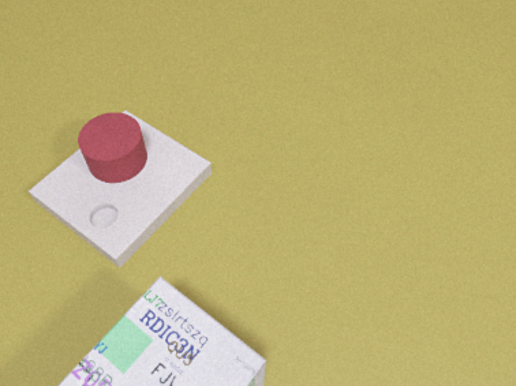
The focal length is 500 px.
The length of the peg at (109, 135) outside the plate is 19 millimetres.
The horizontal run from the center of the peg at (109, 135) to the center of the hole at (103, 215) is 34 millimetres.
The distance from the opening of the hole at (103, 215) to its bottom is 4 millimetres.
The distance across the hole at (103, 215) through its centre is 14 millimetres.
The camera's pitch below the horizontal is 57 deg.
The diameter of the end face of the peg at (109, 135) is 30 millimetres.
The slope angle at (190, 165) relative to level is 0 deg.
